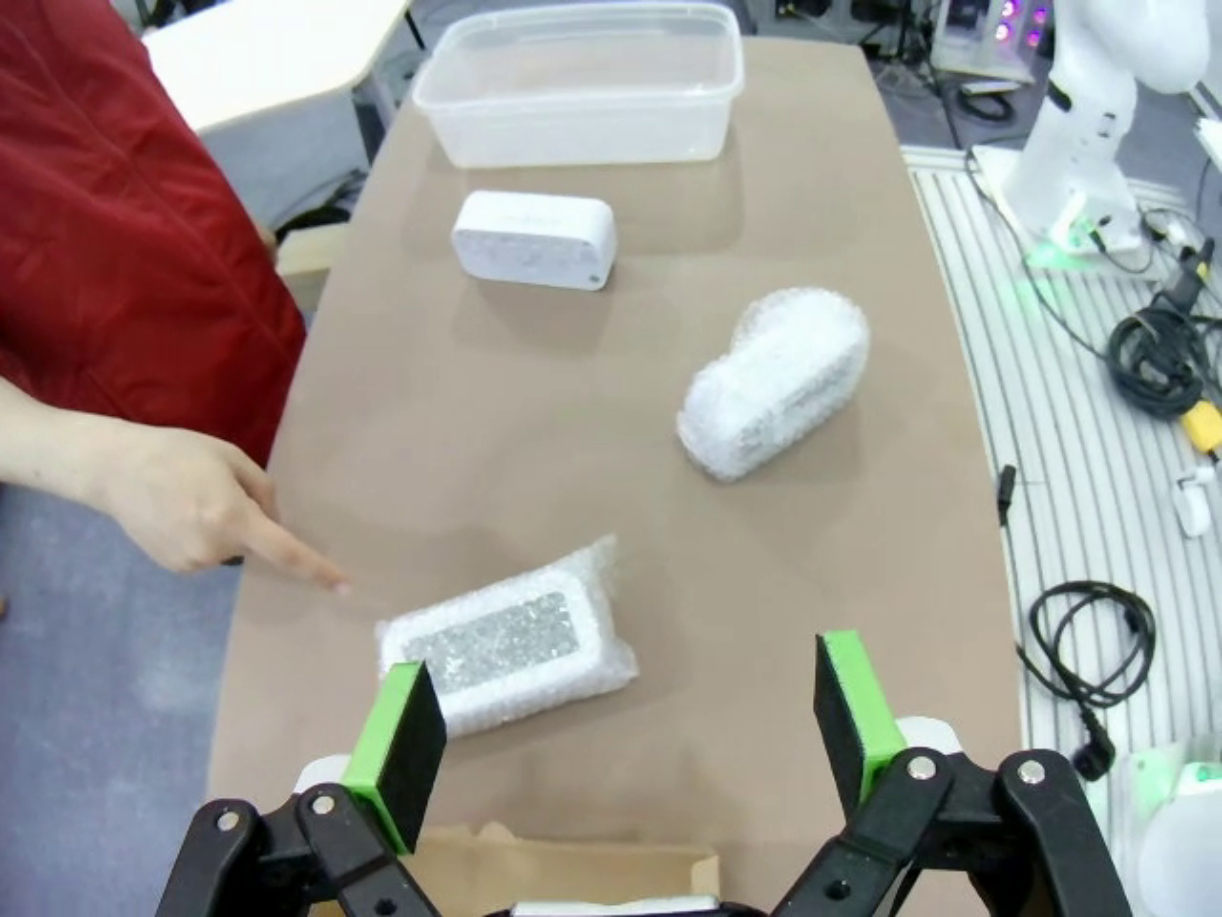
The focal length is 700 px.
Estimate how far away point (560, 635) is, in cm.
41.2
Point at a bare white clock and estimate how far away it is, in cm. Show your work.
Pixel: (537, 239)
Edges: (454, 229), (615, 247)
Apparent size = sqrt((615 - 454)^2 + (247 - 229)^2) = 162 px
Actual size ≈ 13.9 cm
Distance from the camera = focal length * actual size / apparent size = 700 * 13.9 / 162 = 60.1 cm
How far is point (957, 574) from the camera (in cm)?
46.5
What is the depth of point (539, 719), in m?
0.446
